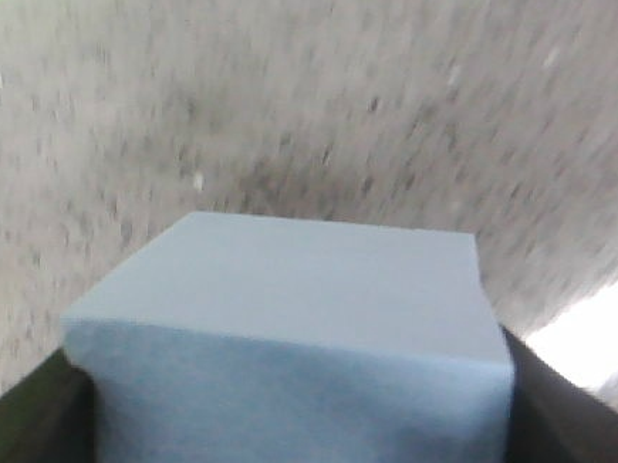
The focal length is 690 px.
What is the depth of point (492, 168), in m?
0.22
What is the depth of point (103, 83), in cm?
24.1
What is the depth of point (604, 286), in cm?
21.3
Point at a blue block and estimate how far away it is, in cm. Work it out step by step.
Pixel: (301, 377)
Opposite edges: (100, 394), (509, 394)
Span in pixels = 509 - 100 = 409 px
Actual span: about 5.4 cm
Depth = focal length * actual span / span in pixels = 690 * 5.4 / 409 = 9.1 cm
